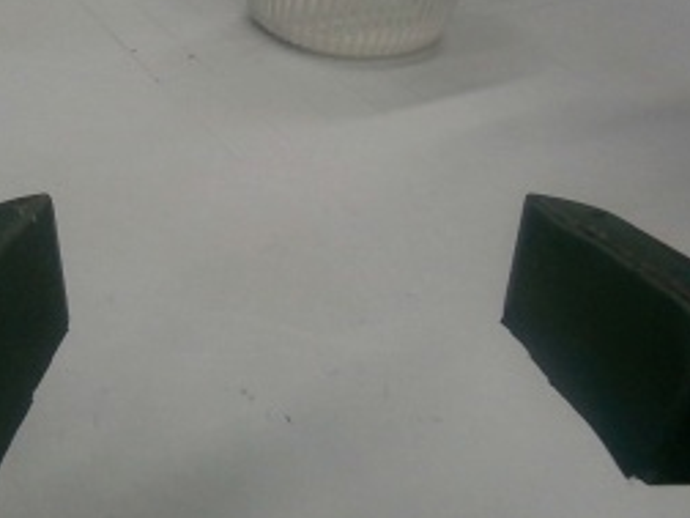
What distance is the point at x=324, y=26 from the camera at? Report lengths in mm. around 322 mm
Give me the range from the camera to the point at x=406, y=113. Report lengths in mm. around 311 mm
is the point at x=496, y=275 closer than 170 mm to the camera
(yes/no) no
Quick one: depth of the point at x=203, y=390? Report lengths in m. around 0.167 m
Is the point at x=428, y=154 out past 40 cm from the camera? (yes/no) no
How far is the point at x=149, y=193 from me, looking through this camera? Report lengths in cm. around 22.3 cm
